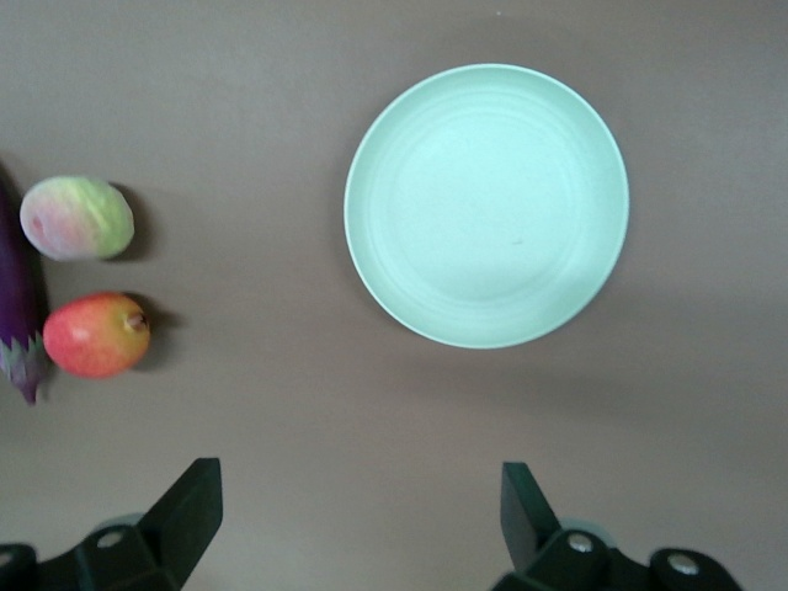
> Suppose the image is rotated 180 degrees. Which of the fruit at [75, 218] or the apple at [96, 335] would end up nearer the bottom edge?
the fruit
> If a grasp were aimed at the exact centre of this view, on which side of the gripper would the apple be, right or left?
left
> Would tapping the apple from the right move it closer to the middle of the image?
no
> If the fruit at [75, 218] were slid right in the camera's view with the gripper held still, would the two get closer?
yes
